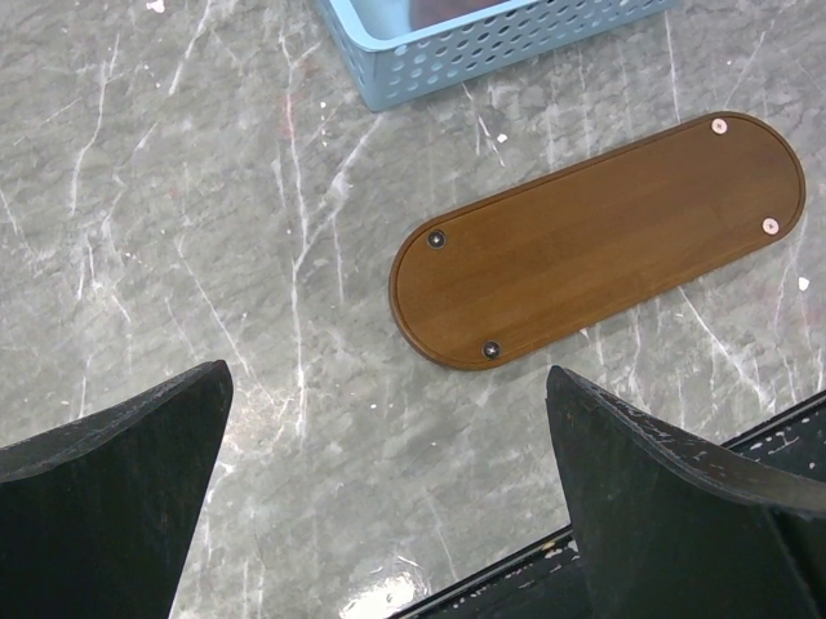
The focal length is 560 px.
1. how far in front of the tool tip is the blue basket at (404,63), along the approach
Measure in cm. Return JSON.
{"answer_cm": 24.9}
